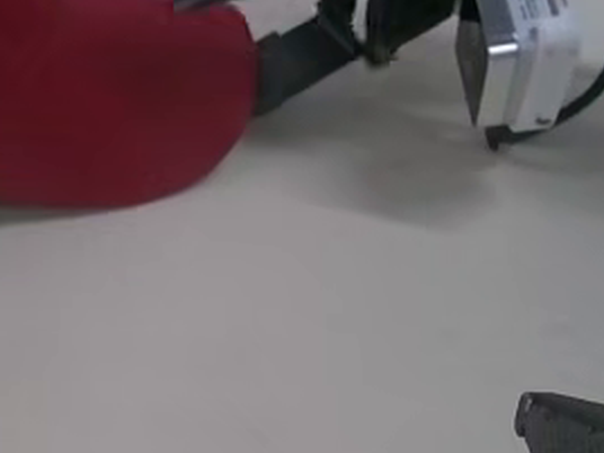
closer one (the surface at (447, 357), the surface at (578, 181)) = the surface at (447, 357)
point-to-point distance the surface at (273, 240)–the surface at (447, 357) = 7.0 cm
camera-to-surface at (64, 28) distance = 30.6 cm
